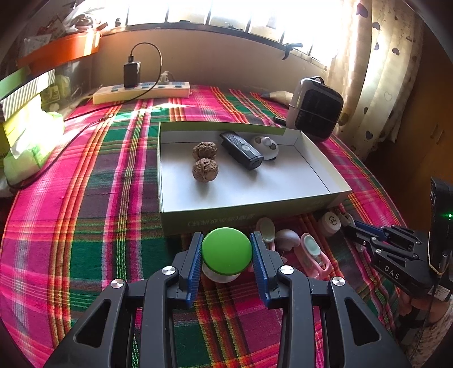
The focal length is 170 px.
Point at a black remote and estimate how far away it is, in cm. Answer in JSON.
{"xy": [241, 150], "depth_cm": 21.7}
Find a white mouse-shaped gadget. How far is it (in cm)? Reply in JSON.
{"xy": [266, 147], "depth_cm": 24.6}
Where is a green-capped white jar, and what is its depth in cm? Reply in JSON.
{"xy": [226, 252], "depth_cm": 10.4}
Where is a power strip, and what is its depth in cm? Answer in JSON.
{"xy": [140, 90], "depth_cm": 32.2}
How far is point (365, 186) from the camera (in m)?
0.29
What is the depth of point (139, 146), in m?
0.22
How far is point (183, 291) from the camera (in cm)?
6.9
